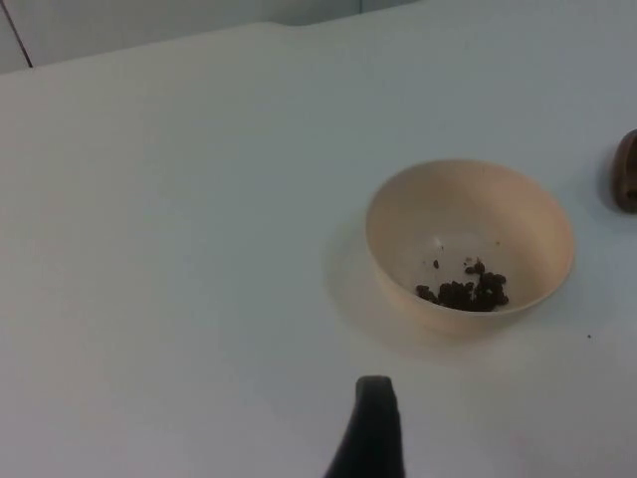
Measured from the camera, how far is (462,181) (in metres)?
0.480

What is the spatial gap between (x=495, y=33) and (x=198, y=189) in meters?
0.402

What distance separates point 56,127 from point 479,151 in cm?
41.7

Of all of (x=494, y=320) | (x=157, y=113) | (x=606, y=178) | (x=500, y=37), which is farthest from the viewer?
(x=500, y=37)

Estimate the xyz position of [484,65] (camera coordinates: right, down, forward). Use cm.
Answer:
(17.8, -20.3, 67.5)

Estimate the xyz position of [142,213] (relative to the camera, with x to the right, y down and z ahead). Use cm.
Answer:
(-15.8, -3.2, 53.7)

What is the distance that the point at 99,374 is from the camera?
437mm

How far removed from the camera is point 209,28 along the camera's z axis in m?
0.718

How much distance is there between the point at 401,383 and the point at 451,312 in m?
0.073

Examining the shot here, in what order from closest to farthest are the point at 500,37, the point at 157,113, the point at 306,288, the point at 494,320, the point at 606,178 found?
1. the point at 494,320
2. the point at 306,288
3. the point at 606,178
4. the point at 157,113
5. the point at 500,37

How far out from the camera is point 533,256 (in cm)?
47.1

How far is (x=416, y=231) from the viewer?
500 mm

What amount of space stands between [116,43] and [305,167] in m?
0.290

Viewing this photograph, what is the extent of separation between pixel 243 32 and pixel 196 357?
1.432ft

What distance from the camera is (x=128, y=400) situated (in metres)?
0.424

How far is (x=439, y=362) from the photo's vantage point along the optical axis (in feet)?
1.444

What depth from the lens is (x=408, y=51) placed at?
69.5 centimetres

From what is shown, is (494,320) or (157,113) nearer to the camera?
(494,320)

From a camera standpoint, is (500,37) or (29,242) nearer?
(29,242)

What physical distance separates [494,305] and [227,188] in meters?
0.255

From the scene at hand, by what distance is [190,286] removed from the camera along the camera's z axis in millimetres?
487

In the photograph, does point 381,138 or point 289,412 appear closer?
point 289,412

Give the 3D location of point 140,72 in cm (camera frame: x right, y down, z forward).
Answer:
(-19.9, -19.5, 67.6)
